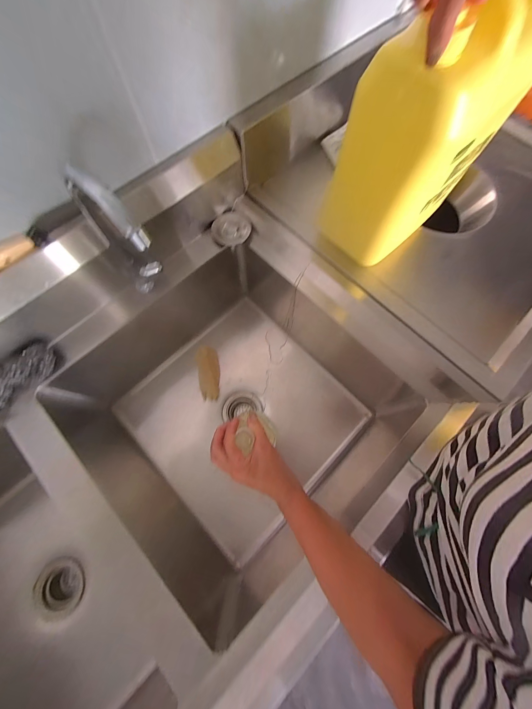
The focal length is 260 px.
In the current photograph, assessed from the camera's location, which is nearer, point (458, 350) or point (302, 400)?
point (458, 350)

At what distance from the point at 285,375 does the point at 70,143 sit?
24.61 inches

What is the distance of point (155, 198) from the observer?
46.9 cm

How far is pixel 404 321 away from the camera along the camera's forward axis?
1.658ft

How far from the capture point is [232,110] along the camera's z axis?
1.556 ft

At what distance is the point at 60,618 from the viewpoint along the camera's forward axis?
1.917 ft

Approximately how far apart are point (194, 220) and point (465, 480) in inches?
23.96

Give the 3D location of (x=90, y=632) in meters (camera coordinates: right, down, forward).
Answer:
(-0.377, 0.599, 0.555)

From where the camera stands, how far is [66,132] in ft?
1.214

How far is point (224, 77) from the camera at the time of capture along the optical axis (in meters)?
0.432

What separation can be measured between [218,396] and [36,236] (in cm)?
50.7

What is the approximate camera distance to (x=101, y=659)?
1.821 ft

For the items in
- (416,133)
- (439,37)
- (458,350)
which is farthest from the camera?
(458,350)

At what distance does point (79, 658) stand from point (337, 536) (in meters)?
0.720

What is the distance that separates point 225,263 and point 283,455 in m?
0.544

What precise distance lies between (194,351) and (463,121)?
27.08 inches

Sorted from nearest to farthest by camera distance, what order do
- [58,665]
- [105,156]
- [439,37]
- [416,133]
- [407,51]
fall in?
[439,37] → [407,51] → [416,133] → [105,156] → [58,665]

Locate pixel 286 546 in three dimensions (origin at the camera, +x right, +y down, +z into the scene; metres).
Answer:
(0.041, 0.373, 0.500)

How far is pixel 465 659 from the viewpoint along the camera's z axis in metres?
0.195

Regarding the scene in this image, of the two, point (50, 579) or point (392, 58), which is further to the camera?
point (50, 579)

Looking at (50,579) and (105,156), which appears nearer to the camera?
(105,156)

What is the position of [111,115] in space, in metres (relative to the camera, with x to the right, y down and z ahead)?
(-0.227, -0.349, 0.377)

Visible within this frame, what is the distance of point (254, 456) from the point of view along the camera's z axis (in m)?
0.376
